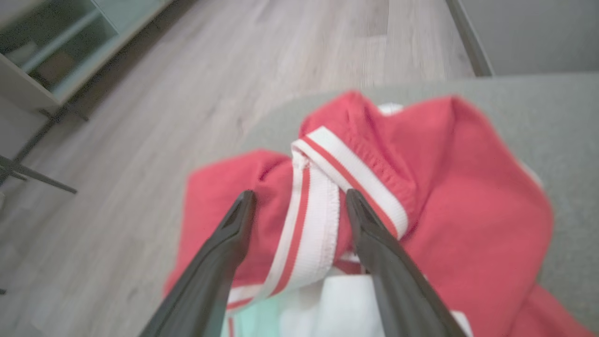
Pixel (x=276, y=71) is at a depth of 36 in.
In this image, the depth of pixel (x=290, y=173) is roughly 4 in.
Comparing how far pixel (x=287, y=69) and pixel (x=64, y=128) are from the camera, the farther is pixel (x=64, y=128).
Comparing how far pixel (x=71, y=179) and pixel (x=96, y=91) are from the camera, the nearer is pixel (x=71, y=179).
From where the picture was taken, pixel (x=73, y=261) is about 28 in away.
